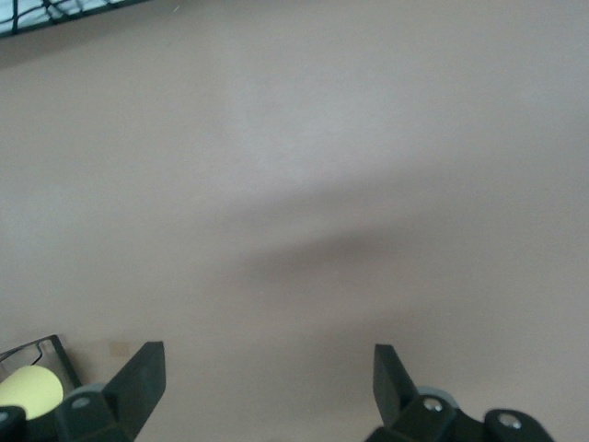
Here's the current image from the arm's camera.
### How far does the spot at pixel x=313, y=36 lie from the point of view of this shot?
0.459 m

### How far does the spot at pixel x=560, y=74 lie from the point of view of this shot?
0.454 m

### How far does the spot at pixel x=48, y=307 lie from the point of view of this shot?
0.529 m

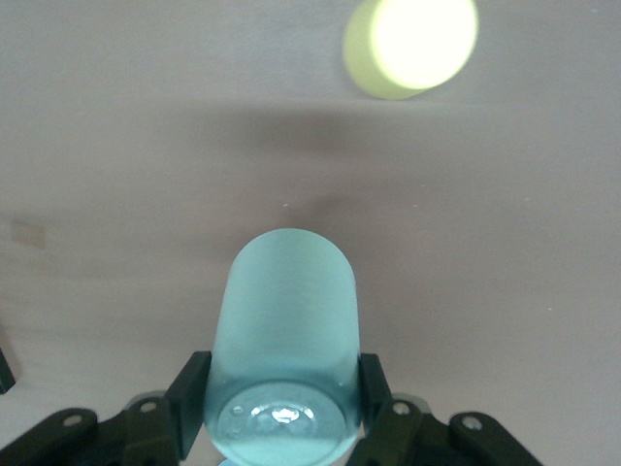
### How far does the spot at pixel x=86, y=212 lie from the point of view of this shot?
0.330 m

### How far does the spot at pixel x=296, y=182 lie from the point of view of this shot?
0.315 m

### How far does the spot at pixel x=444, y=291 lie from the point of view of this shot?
0.352 m

